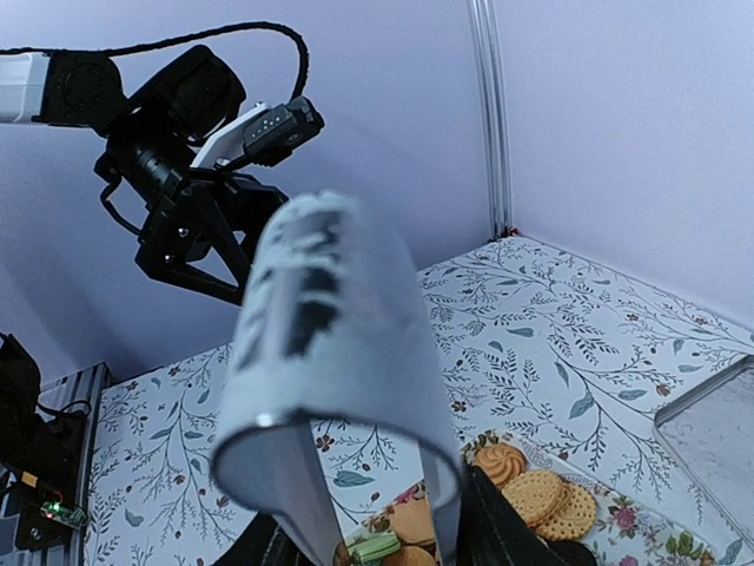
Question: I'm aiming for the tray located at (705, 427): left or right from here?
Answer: Looks like right.

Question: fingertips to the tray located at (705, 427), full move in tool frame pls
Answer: The gripper should go 11.1 inches right, 5.3 inches down and 4.3 inches forward.

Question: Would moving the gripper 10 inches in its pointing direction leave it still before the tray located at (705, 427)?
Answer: no

